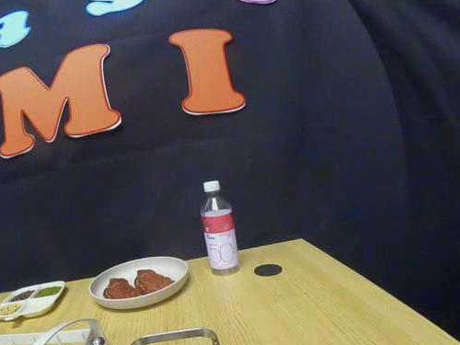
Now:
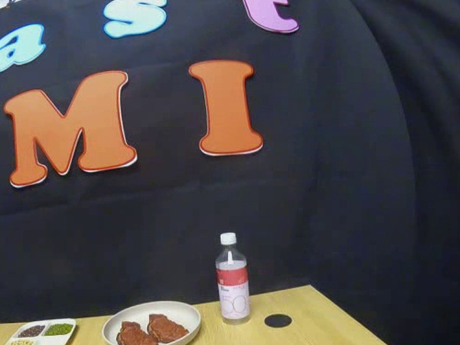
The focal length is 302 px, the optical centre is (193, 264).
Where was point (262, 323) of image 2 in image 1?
[252, 273]
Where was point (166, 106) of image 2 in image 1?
[148, 71]
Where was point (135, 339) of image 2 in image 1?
[122, 293]
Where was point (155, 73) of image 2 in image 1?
[137, 44]
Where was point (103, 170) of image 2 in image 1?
[89, 134]
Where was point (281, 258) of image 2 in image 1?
[270, 210]
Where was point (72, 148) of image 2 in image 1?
[58, 117]
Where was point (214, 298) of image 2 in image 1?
[203, 252]
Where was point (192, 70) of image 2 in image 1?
[172, 39]
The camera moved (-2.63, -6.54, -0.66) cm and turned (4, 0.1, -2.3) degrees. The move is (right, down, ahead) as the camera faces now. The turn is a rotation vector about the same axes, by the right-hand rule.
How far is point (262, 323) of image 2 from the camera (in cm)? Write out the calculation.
Same point in image 1: (252, 273)
Lens distortion: too large to triangulate
Depth by eye ~ 54.8 cm
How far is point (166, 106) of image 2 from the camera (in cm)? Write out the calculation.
Same point in image 1: (148, 71)
Lens distortion: too large to triangulate
Depth by eye ~ 62.3 cm
